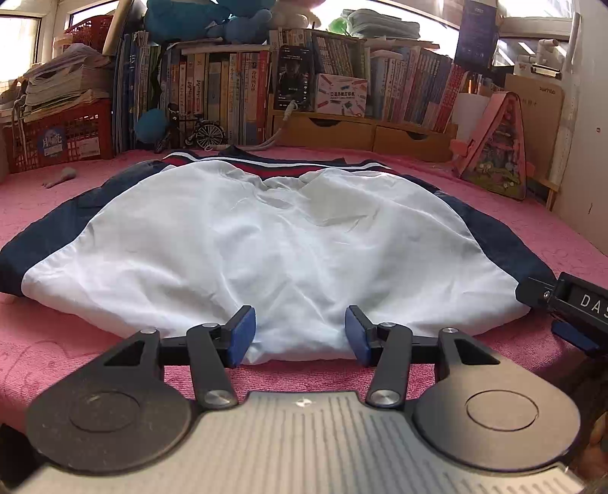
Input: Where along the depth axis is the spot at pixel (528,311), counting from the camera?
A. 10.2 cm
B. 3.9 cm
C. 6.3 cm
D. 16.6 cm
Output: D
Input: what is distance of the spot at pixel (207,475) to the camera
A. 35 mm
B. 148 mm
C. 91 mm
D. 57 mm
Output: A
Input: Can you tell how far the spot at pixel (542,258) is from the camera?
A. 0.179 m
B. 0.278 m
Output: B
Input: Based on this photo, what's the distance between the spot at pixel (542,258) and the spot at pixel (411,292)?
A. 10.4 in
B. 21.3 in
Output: A
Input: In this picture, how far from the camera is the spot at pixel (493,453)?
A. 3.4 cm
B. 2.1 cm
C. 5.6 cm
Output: A
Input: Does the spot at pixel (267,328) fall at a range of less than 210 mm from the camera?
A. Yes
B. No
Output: A
